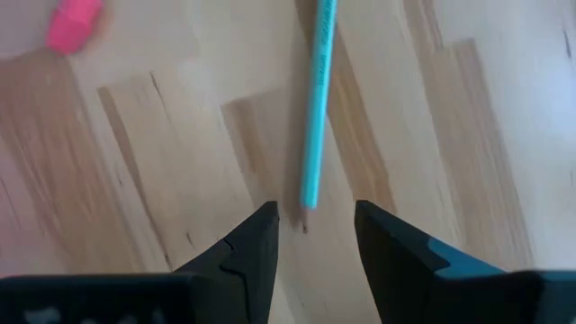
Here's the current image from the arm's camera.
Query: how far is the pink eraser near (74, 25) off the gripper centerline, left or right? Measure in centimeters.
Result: left: 9.6 cm
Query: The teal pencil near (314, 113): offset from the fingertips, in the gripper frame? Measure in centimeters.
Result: left: 0.1 cm, up: 3.1 cm, forward: 2.9 cm
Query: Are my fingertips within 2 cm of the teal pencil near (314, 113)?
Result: no
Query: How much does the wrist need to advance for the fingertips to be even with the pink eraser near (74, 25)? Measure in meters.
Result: about 0.029 m
